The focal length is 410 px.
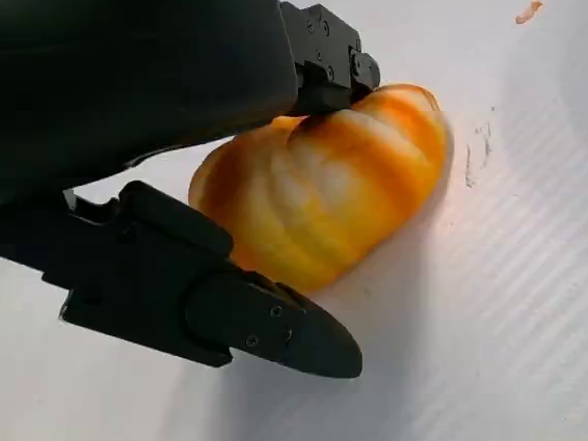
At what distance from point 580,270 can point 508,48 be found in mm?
99

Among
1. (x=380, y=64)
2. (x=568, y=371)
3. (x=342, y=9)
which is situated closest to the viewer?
(x=568, y=371)

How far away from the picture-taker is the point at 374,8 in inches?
9.25

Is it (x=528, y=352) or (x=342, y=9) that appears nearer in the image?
(x=528, y=352)

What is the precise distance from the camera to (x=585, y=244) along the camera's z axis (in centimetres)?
11.1

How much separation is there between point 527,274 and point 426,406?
47 mm

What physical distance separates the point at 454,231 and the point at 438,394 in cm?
5.2

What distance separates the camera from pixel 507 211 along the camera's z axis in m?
0.128

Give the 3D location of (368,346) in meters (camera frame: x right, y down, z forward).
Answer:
(0.024, 0.041, 0.133)

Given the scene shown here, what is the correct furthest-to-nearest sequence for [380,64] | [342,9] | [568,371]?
[342,9] → [380,64] → [568,371]

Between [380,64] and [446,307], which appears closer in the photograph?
[446,307]

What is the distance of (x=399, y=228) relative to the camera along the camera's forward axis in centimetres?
14.7

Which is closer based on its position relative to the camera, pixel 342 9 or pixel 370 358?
pixel 370 358

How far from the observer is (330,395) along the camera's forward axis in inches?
5.20

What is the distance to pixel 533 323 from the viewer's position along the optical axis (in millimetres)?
109

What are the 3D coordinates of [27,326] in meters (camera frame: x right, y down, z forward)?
(-0.177, 0.071, 0.275)

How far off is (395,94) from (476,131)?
0.119 feet

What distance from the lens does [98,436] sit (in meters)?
0.186

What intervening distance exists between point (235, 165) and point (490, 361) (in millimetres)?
97

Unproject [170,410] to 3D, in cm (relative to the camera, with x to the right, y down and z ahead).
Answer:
(-5.0, 7.8, 16.9)

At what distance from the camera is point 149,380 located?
18.4cm

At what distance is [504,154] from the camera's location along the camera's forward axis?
13.9 cm
